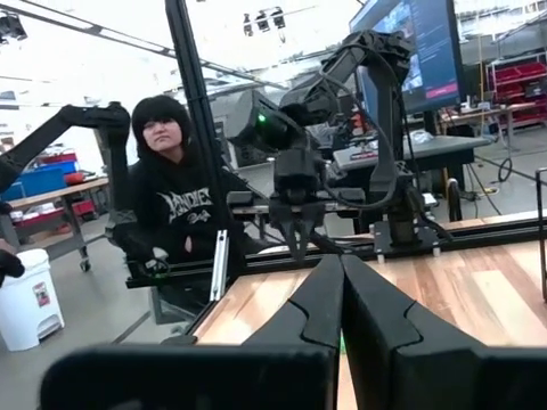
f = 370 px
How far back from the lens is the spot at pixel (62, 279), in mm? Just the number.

4326

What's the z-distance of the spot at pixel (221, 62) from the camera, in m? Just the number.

4.794

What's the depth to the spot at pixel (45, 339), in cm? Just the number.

290.5

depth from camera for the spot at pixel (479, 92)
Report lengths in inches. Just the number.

183.5

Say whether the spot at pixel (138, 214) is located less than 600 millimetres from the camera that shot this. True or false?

False.

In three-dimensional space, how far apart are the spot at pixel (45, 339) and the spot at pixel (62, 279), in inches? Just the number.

61.7

